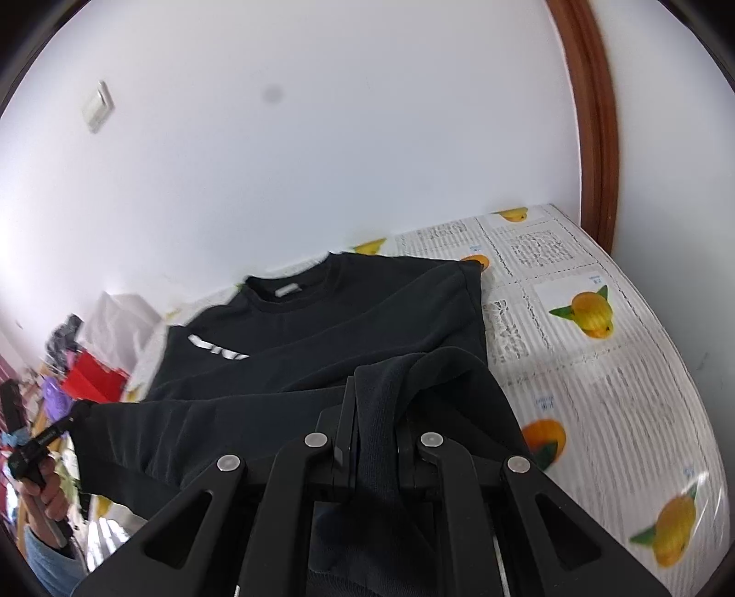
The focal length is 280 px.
Depth to point (375, 146), please. No need to be exact.
=> About 36 centimeters.
Would point (576, 172) be more than 70 centimeters from the camera in this shot?
=> Nope.
Tell me how far into the scene point (364, 137) sits, measured from the camera. No need to be exact.
=> About 35 centimeters.
Which of point (296, 316) or point (519, 422) is the shorter distance from the camera?
=> Point (519, 422).
how far away is point (169, 187) from the camera in this shot
No need to be exact.
=> About 38 centimeters.
What's the distance to point (399, 141) from the camera position? No need to be exact.
=> About 36 centimeters.
need distance point (399, 141) to point (296, 316)
No need to be exact.
=> About 29 centimeters.
